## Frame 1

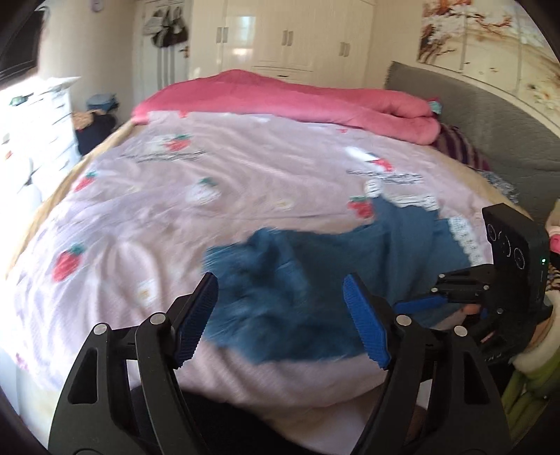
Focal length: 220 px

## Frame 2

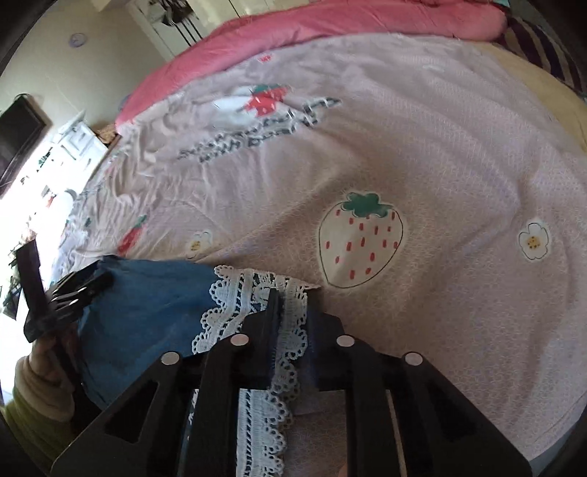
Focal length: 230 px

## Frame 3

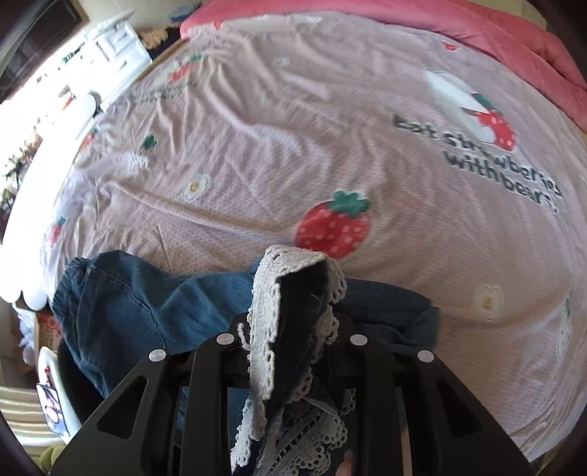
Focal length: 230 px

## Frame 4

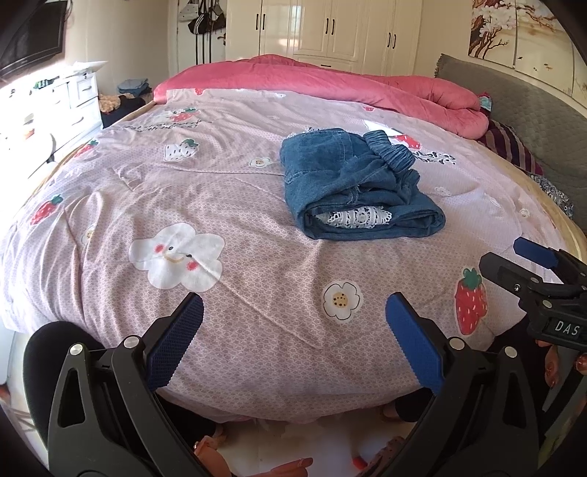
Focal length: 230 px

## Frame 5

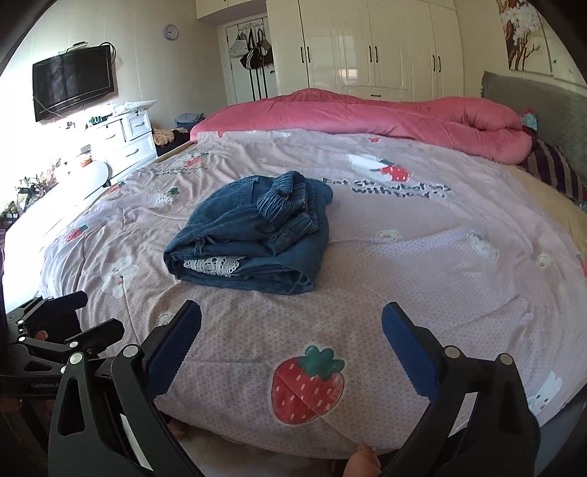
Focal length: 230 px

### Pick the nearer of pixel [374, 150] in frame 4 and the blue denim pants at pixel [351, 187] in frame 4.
the blue denim pants at pixel [351, 187] in frame 4

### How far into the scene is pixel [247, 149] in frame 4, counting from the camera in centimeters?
35.5 centimetres

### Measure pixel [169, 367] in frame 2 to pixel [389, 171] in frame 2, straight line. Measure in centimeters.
17.1 centimetres

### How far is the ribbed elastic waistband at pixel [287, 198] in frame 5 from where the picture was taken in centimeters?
24.6 centimetres

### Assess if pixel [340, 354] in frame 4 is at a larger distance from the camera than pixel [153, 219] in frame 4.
nope

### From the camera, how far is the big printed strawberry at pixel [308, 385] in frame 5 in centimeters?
15.0 centimetres

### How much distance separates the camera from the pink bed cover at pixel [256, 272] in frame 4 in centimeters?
18.4 centimetres

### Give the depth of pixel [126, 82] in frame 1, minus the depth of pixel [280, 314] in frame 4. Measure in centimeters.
179.3 centimetres

